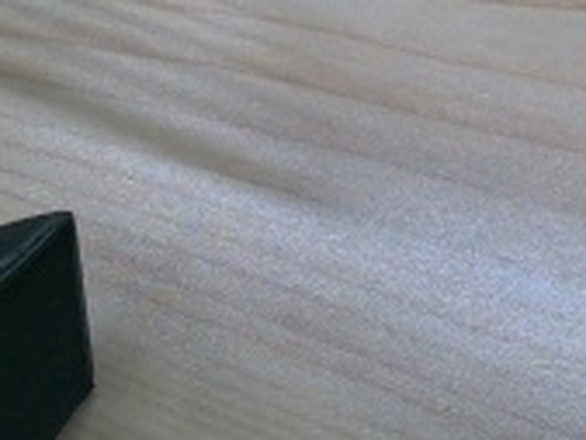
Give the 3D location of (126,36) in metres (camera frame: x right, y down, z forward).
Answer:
(-0.027, -0.030, 0.125)

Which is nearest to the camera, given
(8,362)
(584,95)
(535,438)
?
(8,362)

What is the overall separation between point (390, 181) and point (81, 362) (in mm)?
49

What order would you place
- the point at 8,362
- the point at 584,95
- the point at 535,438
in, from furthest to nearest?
the point at 584,95 → the point at 535,438 → the point at 8,362

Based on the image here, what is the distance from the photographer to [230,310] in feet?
0.339

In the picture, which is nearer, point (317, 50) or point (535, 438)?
point (535, 438)

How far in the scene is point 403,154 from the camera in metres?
0.111

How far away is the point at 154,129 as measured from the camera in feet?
0.384

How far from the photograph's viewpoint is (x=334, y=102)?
0.382 ft

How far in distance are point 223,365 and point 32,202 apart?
3.8 cm

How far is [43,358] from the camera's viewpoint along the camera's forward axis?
0.252 ft

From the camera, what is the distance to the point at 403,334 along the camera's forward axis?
10.0 centimetres

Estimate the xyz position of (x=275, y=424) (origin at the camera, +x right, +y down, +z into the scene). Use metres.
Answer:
(-0.002, 0.026, 0.096)

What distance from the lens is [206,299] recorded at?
0.104 m

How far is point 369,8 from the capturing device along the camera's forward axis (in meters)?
0.124

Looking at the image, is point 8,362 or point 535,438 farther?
point 535,438

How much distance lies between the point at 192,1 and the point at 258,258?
4.8 cm

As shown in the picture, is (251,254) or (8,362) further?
(251,254)

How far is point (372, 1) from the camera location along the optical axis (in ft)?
0.408

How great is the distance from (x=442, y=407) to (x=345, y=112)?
0.046 m

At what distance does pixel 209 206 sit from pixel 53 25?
4.4cm

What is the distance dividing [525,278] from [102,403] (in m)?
0.058

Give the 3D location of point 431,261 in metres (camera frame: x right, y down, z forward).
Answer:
(0.019, 0.006, 0.104)
